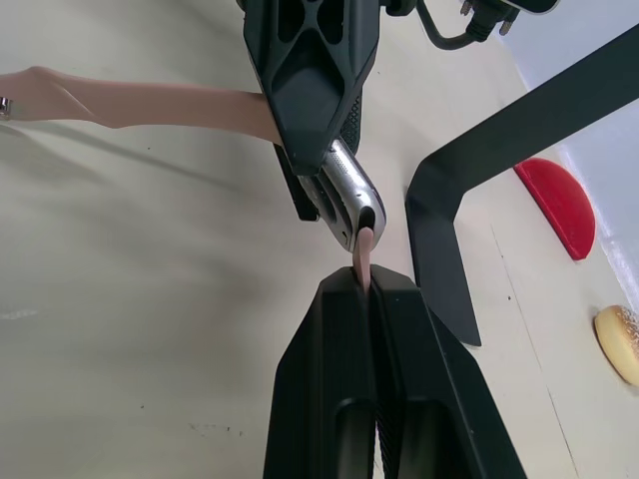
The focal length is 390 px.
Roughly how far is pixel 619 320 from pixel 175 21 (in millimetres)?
474

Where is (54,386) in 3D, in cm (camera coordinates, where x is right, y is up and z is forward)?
(-7.1, -4.0, 10.5)

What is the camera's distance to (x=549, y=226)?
0.474 m

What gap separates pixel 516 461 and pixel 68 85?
128 millimetres

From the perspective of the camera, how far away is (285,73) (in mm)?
79

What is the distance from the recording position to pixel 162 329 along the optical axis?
128 millimetres

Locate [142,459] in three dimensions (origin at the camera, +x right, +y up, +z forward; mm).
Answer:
(-49, -62, 110)

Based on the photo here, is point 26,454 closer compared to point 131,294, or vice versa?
point 26,454

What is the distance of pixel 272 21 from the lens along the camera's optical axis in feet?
0.262

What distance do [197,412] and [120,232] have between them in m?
0.065

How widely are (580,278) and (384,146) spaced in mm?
331

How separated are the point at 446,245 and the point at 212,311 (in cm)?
18.1

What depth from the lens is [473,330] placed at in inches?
9.70

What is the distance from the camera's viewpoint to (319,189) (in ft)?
0.292

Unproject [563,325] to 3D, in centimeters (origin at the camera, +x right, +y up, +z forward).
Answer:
(22.6, -8.0, 35.7)

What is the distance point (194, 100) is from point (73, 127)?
0.071m

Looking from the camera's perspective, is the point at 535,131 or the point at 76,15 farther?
the point at 535,131

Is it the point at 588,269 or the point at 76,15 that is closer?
the point at 76,15

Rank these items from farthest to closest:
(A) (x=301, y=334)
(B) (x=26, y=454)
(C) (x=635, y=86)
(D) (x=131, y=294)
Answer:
(C) (x=635, y=86) > (D) (x=131, y=294) > (B) (x=26, y=454) > (A) (x=301, y=334)

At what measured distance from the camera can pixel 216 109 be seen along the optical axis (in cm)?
9.5

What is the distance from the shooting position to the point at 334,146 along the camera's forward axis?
8.3 cm

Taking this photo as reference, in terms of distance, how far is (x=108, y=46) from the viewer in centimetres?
16.4

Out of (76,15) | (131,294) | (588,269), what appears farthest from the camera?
(588,269)
